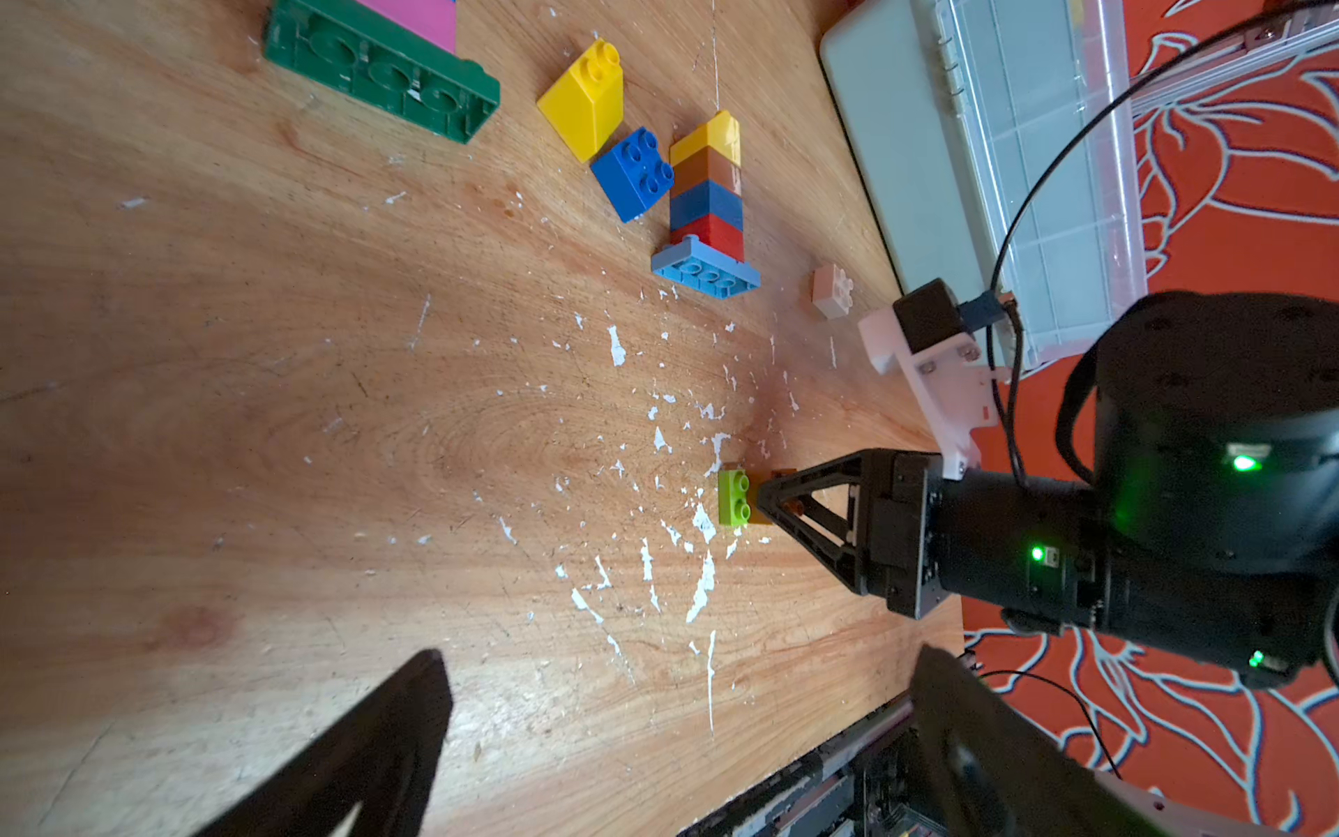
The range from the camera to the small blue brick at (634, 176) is 238mm.
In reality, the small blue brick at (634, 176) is 35mm wide.
